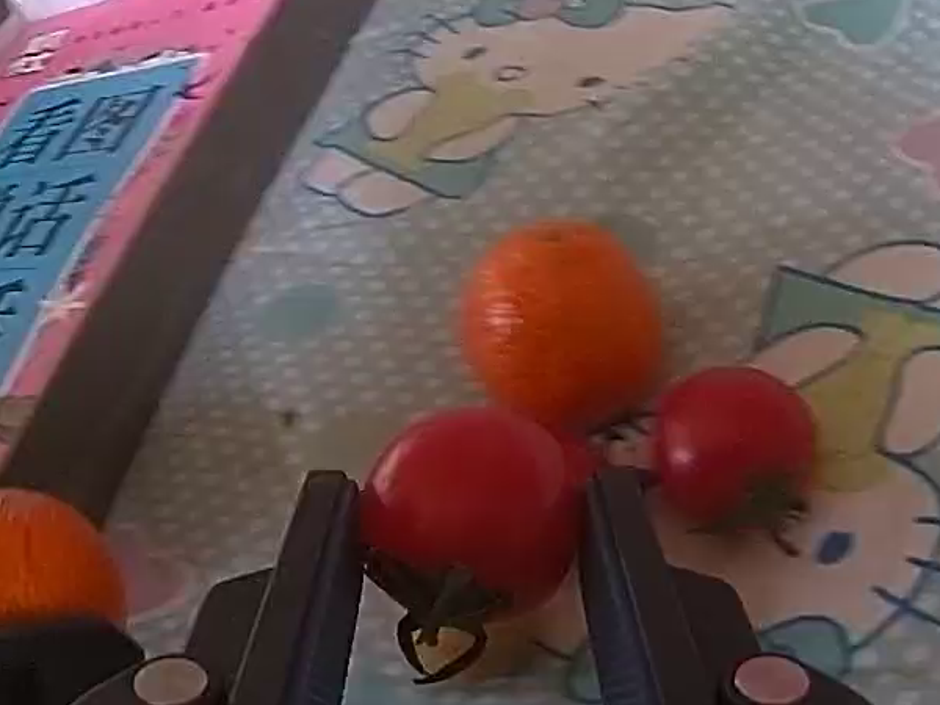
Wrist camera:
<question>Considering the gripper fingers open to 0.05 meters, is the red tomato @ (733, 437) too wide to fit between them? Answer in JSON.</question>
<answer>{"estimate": false}</answer>
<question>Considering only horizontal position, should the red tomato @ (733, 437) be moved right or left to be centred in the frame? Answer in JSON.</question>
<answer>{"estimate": "left"}</answer>
